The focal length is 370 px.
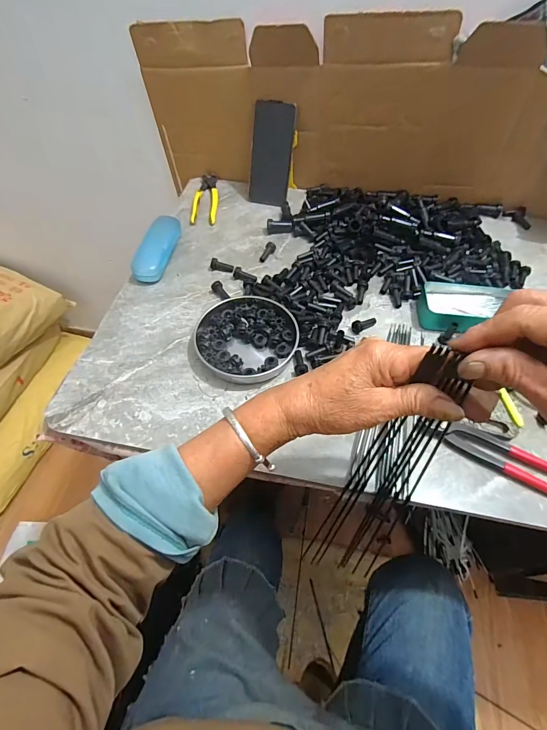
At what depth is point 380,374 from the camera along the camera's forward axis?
0.251m

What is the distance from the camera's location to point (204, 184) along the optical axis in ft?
2.541

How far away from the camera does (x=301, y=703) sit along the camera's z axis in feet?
1.621

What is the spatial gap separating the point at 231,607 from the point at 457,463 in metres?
0.360

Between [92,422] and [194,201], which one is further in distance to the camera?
[194,201]

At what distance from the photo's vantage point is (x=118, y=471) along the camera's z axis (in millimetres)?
261

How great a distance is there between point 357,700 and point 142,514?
44.6 cm

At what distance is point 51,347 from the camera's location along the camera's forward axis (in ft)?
4.298

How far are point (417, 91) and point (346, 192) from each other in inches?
7.44

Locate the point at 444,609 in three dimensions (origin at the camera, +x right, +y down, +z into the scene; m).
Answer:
(0.247, 0.354, 0.529)

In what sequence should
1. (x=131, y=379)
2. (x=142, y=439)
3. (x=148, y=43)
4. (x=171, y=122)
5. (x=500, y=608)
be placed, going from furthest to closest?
(x=500, y=608) > (x=171, y=122) > (x=148, y=43) > (x=131, y=379) > (x=142, y=439)

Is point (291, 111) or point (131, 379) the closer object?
point (131, 379)

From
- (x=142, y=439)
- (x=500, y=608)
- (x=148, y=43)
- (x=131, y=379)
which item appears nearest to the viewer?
(x=142, y=439)

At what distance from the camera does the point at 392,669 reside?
482 mm

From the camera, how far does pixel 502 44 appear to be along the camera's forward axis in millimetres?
524

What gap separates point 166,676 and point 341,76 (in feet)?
3.049

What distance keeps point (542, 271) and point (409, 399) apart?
558 mm

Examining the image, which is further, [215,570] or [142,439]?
[215,570]

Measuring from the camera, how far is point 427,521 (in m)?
1.096

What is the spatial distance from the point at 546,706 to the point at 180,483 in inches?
50.36

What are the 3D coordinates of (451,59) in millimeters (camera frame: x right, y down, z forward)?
(272, -466, 558)

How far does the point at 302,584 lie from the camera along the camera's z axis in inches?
40.65

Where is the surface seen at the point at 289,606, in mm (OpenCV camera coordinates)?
(43, 660, 1001)
